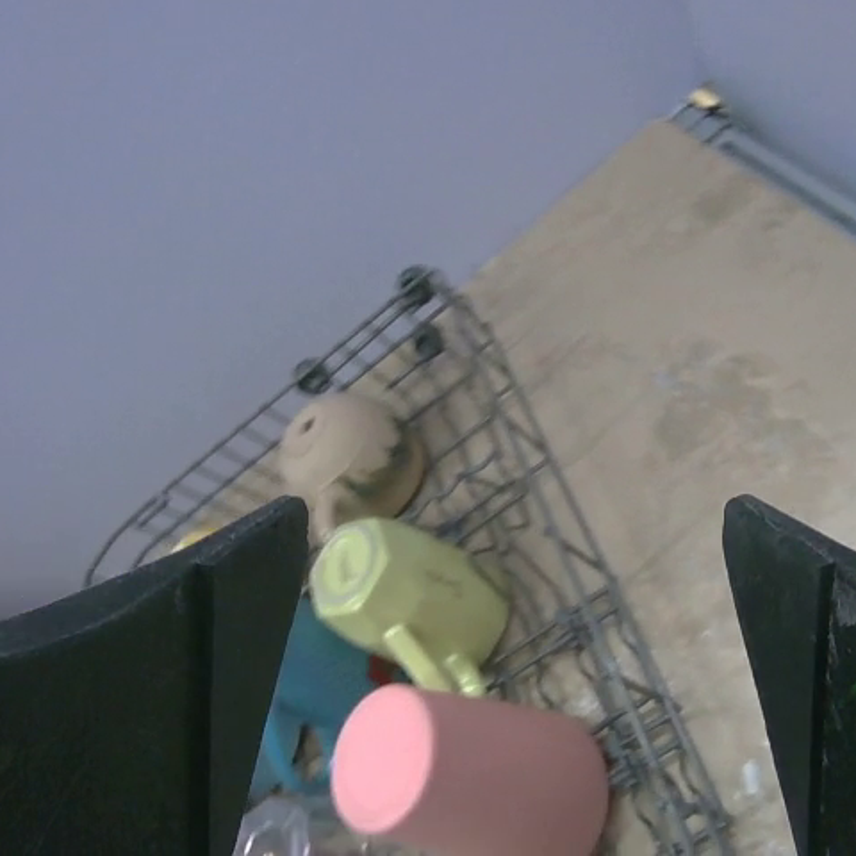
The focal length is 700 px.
If the gripper moved left, as seen from its wrist camera, would that carry it toward the yellow-green mug?
Answer:
yes
Which of the yellow-green mug or the pink cup sits with a smaller gap to the image's lower border?
Answer:
the pink cup
Which direction, left or right, do you sweep the yellow-green mug to get it closer to the gripper, as the camera sees it?
Answer:
right
